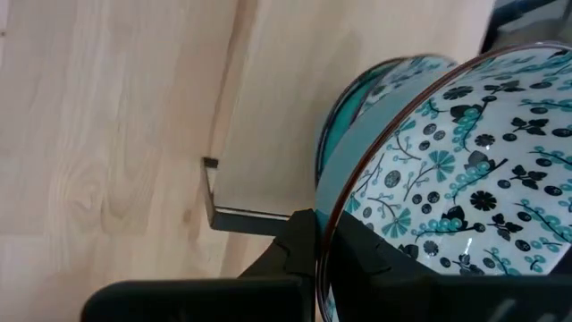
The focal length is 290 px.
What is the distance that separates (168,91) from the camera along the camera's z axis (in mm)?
311

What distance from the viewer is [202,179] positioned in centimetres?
33.8

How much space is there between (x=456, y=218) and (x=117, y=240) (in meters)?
0.326

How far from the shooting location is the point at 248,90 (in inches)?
7.68

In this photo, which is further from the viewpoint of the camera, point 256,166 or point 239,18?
point 239,18

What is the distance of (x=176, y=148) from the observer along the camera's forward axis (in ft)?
1.062

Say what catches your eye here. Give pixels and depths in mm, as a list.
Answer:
- held bowl [465, 179]: 151 mm

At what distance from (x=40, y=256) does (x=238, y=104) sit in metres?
0.272

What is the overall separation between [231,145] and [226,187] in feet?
0.097

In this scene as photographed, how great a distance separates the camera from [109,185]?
0.303 metres

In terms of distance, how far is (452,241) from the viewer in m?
0.151

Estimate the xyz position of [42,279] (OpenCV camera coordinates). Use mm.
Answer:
(-252, 118, 294)

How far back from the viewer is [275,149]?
0.210 meters

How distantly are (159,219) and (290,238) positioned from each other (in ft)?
0.968

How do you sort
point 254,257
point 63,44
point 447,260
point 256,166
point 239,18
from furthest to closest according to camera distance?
point 254,257 > point 239,18 > point 63,44 > point 256,166 > point 447,260

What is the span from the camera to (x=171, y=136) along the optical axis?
319 millimetres

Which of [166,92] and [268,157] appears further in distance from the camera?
[166,92]

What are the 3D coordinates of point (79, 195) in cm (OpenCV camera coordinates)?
(-21.5, 3.2, 29.4)
